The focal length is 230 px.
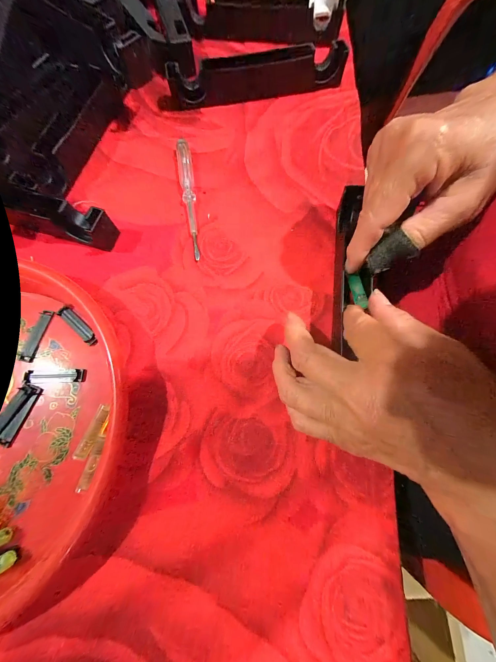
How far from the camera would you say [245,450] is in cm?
17.8

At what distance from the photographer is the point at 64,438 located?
0.176 metres

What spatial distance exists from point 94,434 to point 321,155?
342mm

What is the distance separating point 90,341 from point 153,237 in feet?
0.371

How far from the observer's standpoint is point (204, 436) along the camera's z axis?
0.180 m

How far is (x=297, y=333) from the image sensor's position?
0.518ft

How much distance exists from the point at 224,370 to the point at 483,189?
206mm

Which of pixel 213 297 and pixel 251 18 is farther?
pixel 251 18

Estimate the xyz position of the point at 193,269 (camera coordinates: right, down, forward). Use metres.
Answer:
(-0.051, -0.058, 0.216)

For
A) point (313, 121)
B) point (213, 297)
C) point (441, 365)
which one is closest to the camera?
point (441, 365)

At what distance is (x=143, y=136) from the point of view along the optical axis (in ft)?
0.833

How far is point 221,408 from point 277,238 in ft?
0.548

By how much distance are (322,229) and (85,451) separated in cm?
27.7

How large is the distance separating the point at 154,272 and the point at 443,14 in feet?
2.129

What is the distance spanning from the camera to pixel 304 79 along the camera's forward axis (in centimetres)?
26.0

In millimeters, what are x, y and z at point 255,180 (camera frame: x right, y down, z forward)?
(8, -158, 241)

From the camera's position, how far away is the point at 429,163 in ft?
0.422

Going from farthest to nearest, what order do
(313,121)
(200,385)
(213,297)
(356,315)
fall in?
1. (313,121)
2. (213,297)
3. (200,385)
4. (356,315)

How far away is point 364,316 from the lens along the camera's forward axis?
150mm

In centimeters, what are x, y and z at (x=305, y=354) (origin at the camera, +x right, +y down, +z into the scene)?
(3.6, 1.5, 14.4)

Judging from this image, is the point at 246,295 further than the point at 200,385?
Yes

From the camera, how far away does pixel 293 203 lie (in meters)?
0.234

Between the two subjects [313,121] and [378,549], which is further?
[313,121]
